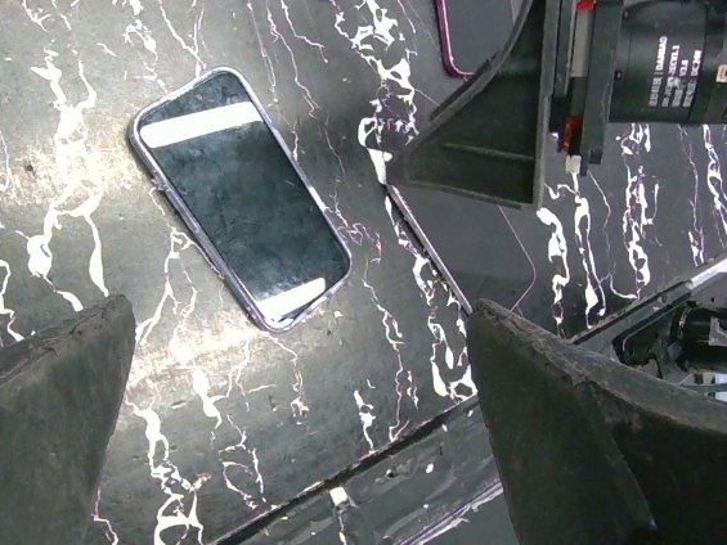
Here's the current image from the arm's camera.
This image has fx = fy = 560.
(1) Would rotating the camera to the left push the phone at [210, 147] further from the centre of view?
Solution: No
(2) Sharing only one half of the picture, right or left, which half would mostly show the phone?
Solution: Left
